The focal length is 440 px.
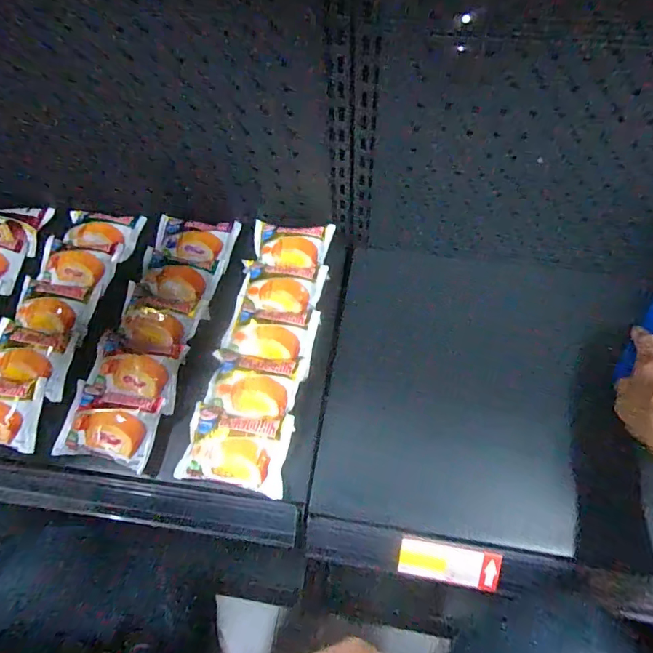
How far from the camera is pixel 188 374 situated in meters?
0.499

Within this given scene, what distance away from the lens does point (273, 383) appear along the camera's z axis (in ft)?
1.517

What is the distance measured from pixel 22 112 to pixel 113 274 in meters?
0.217

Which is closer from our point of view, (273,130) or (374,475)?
(374,475)

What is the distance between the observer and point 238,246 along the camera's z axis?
22.69 inches

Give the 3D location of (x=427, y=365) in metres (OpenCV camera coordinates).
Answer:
(0.117, 0.045, 0.514)

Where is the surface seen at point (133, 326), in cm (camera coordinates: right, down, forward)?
(-21.7, 0.0, 49.9)

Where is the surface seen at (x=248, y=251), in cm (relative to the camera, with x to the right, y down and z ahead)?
(-10.1, -9.7, 57.4)

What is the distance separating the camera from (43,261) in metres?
0.555

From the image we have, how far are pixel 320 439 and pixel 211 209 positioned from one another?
334 mm

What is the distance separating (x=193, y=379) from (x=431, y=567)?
1.012 feet

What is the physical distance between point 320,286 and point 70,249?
0.313m

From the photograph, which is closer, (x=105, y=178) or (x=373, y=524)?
(x=373, y=524)

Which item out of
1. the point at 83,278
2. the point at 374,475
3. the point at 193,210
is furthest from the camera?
the point at 193,210

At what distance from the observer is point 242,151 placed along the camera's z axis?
545 mm

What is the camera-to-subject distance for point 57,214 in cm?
61.0

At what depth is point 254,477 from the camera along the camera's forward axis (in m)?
0.424

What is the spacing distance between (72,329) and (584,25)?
627mm

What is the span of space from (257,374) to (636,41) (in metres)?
0.496

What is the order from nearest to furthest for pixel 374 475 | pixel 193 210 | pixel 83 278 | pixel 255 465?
pixel 255 465
pixel 374 475
pixel 83 278
pixel 193 210

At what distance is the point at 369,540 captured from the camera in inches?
18.27

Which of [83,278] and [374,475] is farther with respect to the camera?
[83,278]

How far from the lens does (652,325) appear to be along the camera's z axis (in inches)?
20.04
